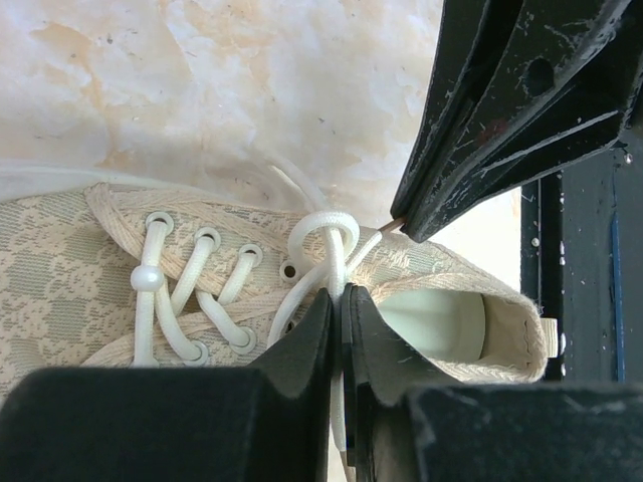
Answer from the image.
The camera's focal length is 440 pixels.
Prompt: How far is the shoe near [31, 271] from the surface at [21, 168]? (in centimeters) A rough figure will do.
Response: 3 centimeters

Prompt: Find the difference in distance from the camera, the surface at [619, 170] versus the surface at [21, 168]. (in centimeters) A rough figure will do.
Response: 21 centimeters

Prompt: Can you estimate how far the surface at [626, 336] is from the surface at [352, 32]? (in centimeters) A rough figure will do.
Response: 30 centimeters

